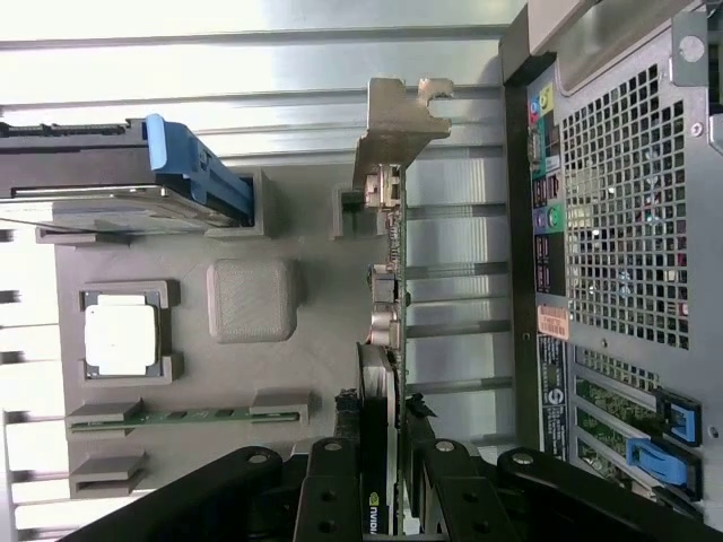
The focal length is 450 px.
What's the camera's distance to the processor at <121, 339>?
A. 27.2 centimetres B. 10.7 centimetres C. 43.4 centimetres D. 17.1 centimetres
A
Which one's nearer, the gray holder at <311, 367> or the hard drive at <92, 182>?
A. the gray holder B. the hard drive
B
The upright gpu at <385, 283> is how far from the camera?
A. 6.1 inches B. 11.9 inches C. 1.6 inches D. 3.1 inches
A
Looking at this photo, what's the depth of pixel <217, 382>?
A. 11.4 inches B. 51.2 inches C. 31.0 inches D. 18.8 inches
A
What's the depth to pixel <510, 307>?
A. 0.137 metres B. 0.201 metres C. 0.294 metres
C
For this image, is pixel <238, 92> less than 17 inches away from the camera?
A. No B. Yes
B
